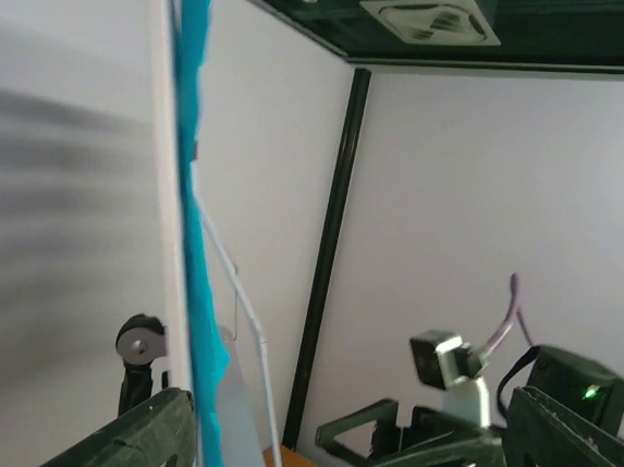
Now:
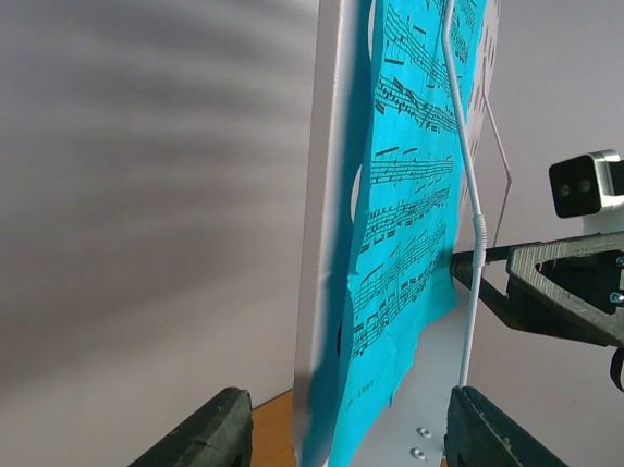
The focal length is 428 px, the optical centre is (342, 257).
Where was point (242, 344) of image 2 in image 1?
hidden
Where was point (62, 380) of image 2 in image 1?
out of view
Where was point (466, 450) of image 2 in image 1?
on the gripper
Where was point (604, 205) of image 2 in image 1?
moved
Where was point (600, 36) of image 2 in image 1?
[467, 135]
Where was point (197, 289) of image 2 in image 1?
hidden
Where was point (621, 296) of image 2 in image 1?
moved
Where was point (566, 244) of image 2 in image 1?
moved
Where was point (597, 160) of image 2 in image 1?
moved
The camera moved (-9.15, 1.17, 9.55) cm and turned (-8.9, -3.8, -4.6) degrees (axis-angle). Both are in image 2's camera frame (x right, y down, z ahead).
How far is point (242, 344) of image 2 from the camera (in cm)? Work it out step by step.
Match in image 1: hidden, so can't triangulate
Estimated depth: about 75.7 cm
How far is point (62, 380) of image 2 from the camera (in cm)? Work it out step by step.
Match in image 1: out of view, so can't triangulate
Estimated depth: about 51.7 cm
